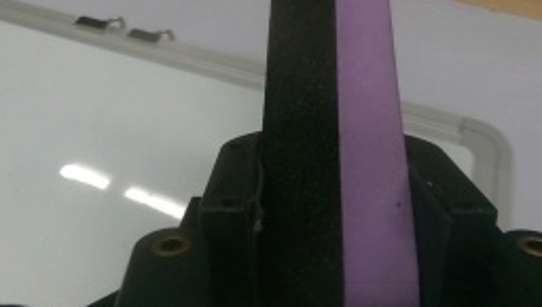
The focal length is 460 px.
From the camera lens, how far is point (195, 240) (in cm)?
7.3

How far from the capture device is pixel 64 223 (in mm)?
200

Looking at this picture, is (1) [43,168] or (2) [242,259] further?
(1) [43,168]

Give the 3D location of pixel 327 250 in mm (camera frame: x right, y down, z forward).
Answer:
(10, 18, 85)

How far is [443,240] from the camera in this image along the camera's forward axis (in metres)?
0.073

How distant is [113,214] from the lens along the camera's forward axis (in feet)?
0.665

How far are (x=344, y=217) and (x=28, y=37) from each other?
0.246 meters

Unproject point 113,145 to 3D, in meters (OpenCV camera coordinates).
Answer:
(-0.076, -0.004, 0.223)

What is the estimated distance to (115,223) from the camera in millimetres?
200

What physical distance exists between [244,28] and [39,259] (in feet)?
0.558

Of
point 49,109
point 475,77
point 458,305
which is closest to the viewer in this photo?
point 458,305

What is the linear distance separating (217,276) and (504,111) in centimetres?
22.1

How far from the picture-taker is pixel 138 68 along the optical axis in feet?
0.819

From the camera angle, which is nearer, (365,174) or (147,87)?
(365,174)

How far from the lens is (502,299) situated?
6.8 cm

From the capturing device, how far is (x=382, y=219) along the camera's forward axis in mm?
87

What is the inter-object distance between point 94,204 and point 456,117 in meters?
0.178

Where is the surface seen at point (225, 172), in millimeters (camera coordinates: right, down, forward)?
(-9, 4, 88)

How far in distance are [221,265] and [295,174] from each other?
0.081ft

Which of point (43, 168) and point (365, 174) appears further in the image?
point (43, 168)

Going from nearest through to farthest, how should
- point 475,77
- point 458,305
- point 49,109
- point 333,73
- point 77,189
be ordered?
point 458,305 < point 333,73 < point 77,189 < point 49,109 < point 475,77

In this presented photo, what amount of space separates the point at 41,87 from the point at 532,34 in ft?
0.949

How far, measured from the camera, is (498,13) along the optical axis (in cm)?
29.4
